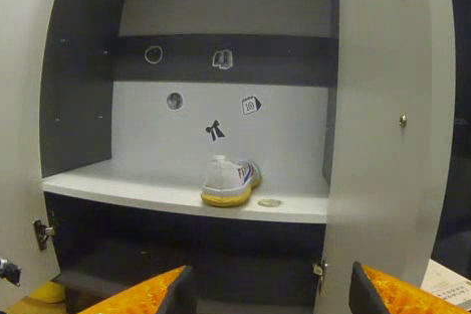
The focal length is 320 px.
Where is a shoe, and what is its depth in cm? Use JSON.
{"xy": [229, 181], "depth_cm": 42.6}
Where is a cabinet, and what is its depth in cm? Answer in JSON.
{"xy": [220, 66], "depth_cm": 67.4}
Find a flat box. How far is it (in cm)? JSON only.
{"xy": [455, 289], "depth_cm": 55.1}
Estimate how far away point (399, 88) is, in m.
0.199
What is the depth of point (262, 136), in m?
0.687
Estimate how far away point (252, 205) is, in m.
0.447
